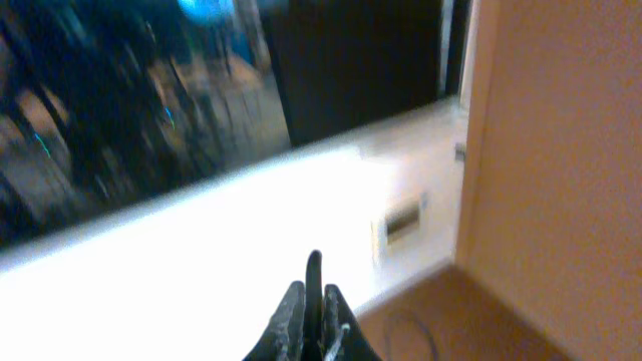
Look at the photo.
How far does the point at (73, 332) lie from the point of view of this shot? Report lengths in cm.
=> Approximately 43 cm.
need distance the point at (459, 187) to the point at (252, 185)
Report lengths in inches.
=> About 18 in.
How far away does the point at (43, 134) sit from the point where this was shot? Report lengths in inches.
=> Estimated at 14 in.
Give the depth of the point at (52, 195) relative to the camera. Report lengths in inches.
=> It's 15 in away.
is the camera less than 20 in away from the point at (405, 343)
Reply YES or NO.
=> NO.
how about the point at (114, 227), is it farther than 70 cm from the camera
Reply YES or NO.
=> NO.
